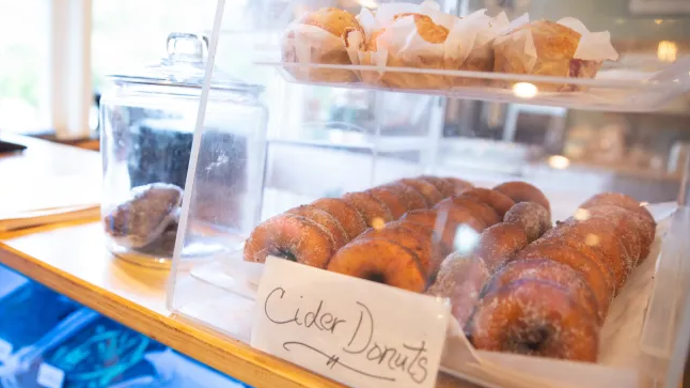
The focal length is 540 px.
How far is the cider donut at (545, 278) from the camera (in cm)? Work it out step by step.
Opposite edges: (491, 281), (610, 304)
Actual span ≈ 10.6 cm
Span in pixels = √((610 - 491)² + (304 - 281)²) = 121 px
Distance = focal length · actual span / span in pixels = 540 · 10.6 / 121 = 47.3 cm
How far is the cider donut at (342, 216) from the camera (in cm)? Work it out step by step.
Opposite edges: (321, 198), (358, 235)
Actual span ≈ 6.4 cm
Span in pixels = √((358 - 321)² + (235 - 198)²) = 52 px
Distance = focal length · actual span / span in pixels = 540 · 6.4 / 52 = 66.5 cm
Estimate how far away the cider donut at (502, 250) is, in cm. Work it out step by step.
Opposite edges: (481, 258), (521, 225)
Actual span ≈ 5.6 cm
Span in pixels = √((521 - 481)² + (258 - 225)²) = 52 px
Distance = focal length · actual span / span in pixels = 540 · 5.6 / 52 = 58.2 cm
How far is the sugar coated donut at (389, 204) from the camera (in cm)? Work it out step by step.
Opposite edges: (374, 187), (395, 220)
Actual span ≈ 5.3 cm
Span in pixels = √((395 - 374)² + (220 - 187)²) = 39 px
Distance = focal length · actual span / span in pixels = 540 · 5.3 / 39 = 73.4 cm
